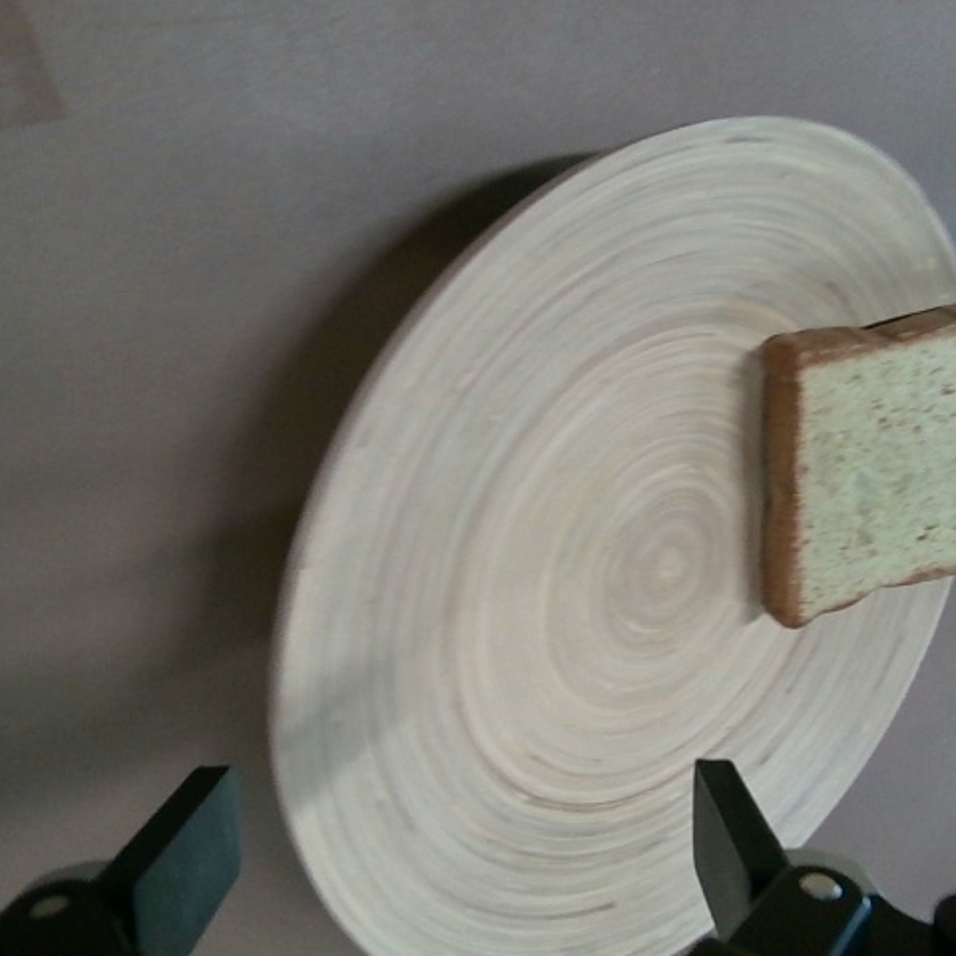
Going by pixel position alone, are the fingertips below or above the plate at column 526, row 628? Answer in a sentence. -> The fingertips appear below the plate at column 526, row 628 in the 2D image.
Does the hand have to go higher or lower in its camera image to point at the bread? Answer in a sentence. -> From the wrist cam's viewpoint, getting the tool on the bread means going up.
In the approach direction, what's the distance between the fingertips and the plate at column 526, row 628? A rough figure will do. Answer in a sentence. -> The forward distance from the fingertips along the gripper's pointing direction to the plate is 3 in.
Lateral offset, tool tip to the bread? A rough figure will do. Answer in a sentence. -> The left/right displacement of the bread relative to the tool tip is 6 in to the right.
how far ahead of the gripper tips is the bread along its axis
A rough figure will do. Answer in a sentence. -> Measured along the approach axis, the fingertips are short of the bread by 5 in.
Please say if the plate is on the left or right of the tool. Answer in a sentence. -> The lateral correction needed for the plate is to the right.
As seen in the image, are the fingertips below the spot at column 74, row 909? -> No.
